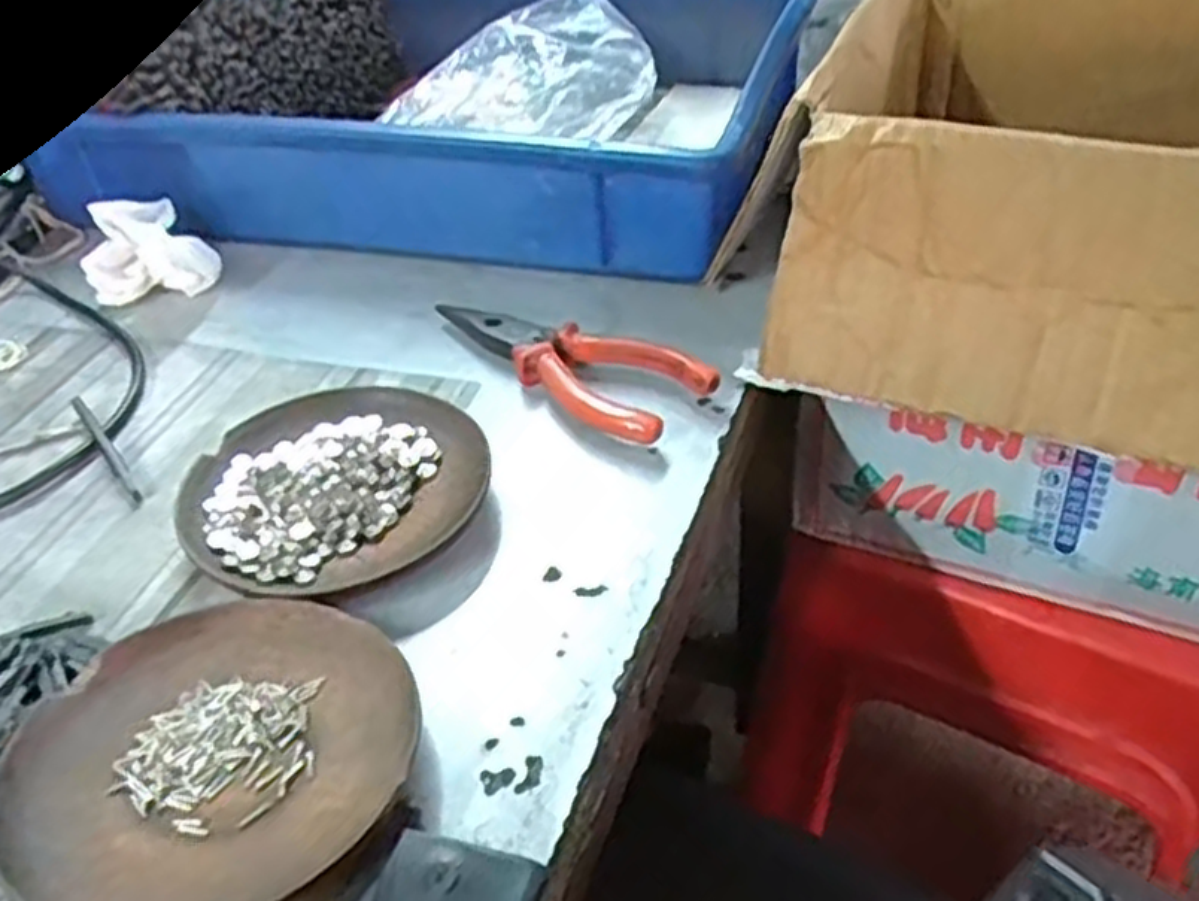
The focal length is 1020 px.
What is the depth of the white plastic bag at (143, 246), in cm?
52.8
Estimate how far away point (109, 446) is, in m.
0.429
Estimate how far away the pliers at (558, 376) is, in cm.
45.0
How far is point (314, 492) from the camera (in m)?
0.387
